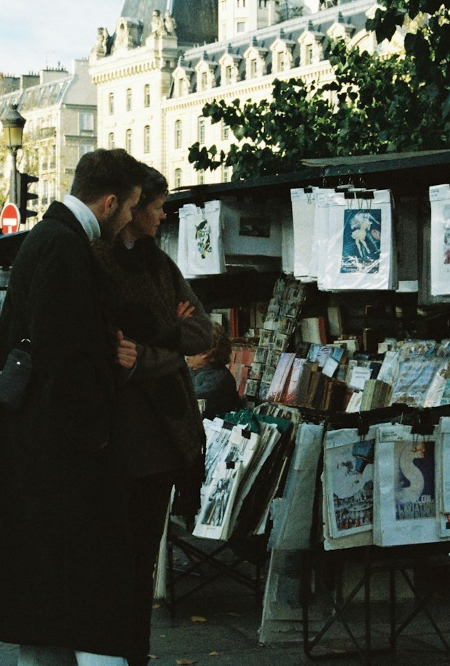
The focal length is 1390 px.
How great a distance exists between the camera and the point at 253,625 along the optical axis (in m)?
6.46

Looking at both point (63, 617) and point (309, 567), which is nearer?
point (63, 617)

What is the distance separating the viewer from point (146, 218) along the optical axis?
16.1 feet

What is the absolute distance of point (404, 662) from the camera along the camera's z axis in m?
5.77

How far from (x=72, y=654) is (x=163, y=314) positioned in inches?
46.9

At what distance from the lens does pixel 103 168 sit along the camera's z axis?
4.40 m

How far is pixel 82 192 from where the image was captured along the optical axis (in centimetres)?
442

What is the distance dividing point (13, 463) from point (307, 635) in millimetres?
2123

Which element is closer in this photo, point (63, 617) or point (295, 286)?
point (63, 617)

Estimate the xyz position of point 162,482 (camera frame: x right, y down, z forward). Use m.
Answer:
(-0.21, 0.50, 4.69)

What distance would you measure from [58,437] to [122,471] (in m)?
0.29

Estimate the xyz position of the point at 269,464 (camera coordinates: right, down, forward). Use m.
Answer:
(0.20, 0.60, 6.31)

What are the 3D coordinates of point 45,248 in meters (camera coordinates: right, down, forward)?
(-0.54, -0.25, 4.15)

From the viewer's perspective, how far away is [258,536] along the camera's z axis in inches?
259

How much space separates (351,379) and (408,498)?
347 cm

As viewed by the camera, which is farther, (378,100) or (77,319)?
(378,100)

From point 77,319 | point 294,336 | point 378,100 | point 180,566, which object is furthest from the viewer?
point 378,100

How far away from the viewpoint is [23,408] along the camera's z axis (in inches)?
163

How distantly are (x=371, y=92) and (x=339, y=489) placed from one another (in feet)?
44.9

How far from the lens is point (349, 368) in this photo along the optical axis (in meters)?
9.07

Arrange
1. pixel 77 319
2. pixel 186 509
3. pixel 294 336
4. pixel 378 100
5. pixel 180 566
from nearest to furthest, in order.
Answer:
pixel 77 319, pixel 186 509, pixel 180 566, pixel 294 336, pixel 378 100

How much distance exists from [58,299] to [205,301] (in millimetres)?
7213

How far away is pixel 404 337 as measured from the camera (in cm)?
901
